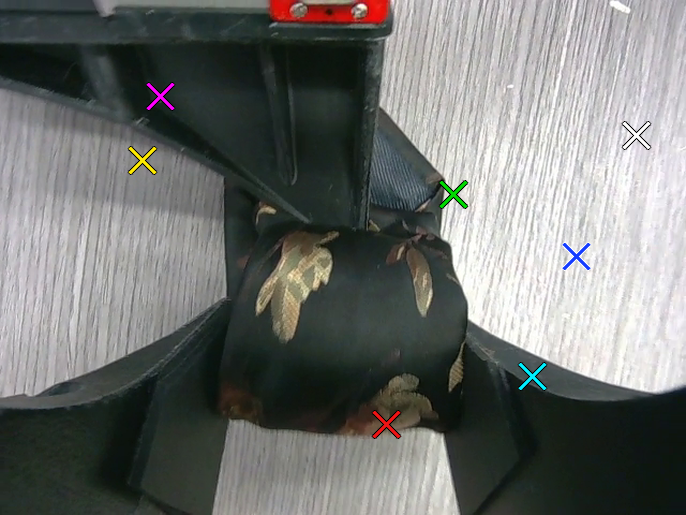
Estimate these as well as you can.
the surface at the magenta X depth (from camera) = 10.6 cm
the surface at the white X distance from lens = 16.8 cm
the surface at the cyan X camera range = 8.0 cm
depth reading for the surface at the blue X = 16.9 cm
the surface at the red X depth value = 10.4 cm
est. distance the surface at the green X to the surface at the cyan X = 9.6 cm
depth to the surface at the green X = 16.3 cm
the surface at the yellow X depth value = 15.4 cm
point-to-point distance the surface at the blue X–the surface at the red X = 11.3 cm
